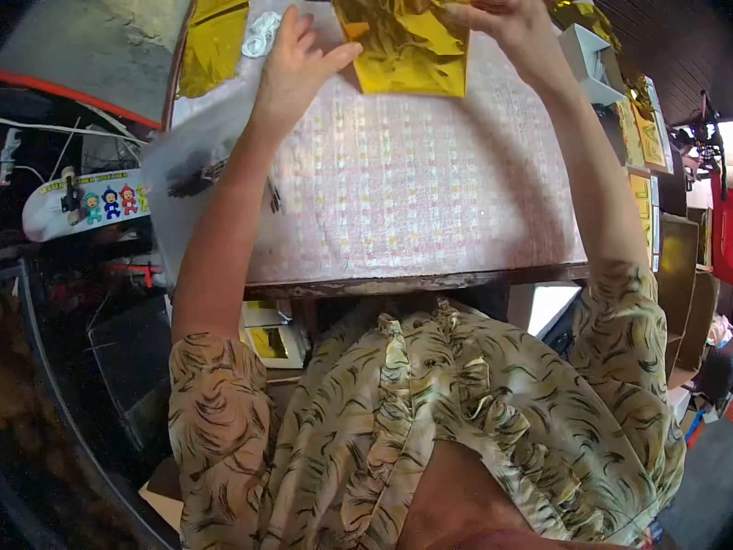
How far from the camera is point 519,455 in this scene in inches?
6.24

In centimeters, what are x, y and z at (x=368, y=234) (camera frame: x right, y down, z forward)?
(0.3, -5.1, 35.4)

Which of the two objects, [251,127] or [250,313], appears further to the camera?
[250,313]

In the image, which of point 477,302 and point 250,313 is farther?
point 250,313

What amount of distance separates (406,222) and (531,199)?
0.187 metres

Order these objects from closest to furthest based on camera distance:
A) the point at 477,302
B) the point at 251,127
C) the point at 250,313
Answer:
the point at 251,127 → the point at 477,302 → the point at 250,313

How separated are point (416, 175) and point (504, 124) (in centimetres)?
15.8

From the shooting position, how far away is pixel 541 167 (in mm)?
333

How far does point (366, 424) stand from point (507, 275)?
0.912 feet

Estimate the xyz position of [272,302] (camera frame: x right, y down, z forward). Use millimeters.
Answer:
(-301, 89, 873)

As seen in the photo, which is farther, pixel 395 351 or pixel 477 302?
pixel 477 302

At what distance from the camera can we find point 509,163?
13.26 inches

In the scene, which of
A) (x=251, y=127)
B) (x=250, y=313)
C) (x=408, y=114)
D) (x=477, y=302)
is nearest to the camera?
(x=251, y=127)

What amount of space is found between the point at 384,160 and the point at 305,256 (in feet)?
0.518

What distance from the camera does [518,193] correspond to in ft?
1.120

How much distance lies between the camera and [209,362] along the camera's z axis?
21.8 centimetres

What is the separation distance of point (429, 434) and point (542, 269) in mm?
294

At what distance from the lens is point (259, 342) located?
91.3 cm

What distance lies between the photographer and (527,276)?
1.177 ft

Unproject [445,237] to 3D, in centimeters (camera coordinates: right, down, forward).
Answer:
(10.2, -4.8, 35.3)

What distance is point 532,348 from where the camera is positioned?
232 mm

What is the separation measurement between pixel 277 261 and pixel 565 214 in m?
0.420

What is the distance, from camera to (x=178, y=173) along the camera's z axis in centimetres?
32.4
